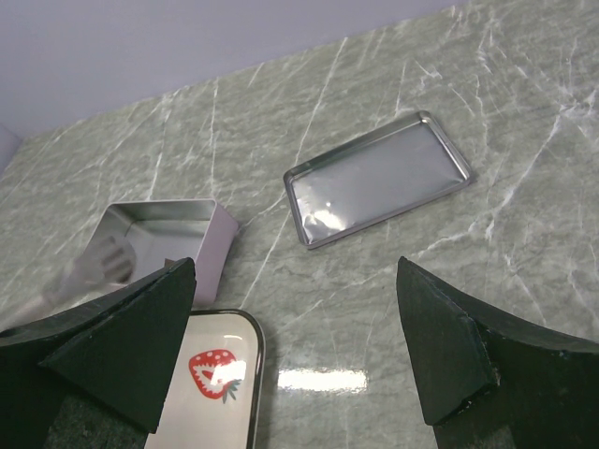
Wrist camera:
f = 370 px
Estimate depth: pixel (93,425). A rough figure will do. Around 3 in.
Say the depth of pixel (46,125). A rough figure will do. Somewhere near 33 in.
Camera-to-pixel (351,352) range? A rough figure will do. I'd say 13 in.
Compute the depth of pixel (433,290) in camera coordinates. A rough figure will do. I'd say 4 in.
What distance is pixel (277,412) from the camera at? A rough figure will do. The camera is 13 in from pixel (277,412).
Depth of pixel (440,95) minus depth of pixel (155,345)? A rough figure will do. Something like 13 in.
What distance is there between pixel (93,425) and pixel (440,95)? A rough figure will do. About 19 in apart.
